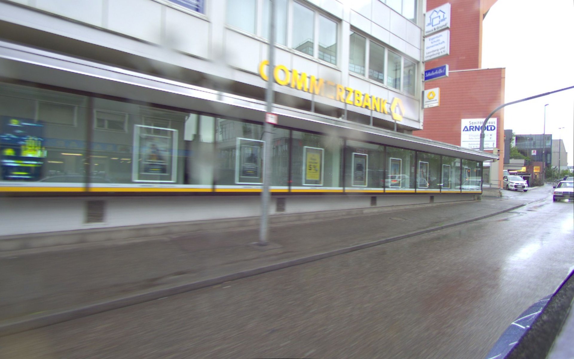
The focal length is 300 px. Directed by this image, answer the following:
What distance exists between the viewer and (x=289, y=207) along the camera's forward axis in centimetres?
960

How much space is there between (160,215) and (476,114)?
31739 millimetres

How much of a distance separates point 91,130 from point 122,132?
65 cm

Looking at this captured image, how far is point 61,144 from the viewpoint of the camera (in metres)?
6.64

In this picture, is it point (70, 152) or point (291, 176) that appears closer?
point (70, 152)

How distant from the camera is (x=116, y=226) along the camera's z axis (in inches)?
257

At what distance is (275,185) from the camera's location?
10268 mm

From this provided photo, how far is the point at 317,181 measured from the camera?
37.7 ft

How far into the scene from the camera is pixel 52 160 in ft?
21.4

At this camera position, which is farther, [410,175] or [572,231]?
[410,175]

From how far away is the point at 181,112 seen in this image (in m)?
7.42

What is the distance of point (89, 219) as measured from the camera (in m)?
6.28

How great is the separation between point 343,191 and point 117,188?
7050 mm

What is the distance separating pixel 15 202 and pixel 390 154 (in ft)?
44.8

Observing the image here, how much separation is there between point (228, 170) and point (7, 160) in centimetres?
501

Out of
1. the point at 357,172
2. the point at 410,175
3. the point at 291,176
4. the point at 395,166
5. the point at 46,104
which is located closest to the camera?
the point at 46,104

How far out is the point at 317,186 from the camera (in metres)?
9.78

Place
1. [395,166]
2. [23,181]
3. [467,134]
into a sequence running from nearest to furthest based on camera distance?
[23,181] < [395,166] < [467,134]

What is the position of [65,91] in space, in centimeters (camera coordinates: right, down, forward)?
(-415, -156, 565)

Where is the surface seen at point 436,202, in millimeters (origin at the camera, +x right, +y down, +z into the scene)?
(7632, 1277, 14815)

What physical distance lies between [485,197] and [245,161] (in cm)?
1730

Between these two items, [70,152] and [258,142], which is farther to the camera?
[258,142]

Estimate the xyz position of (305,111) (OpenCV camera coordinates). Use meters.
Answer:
(0.65, -1.77, 8.48)
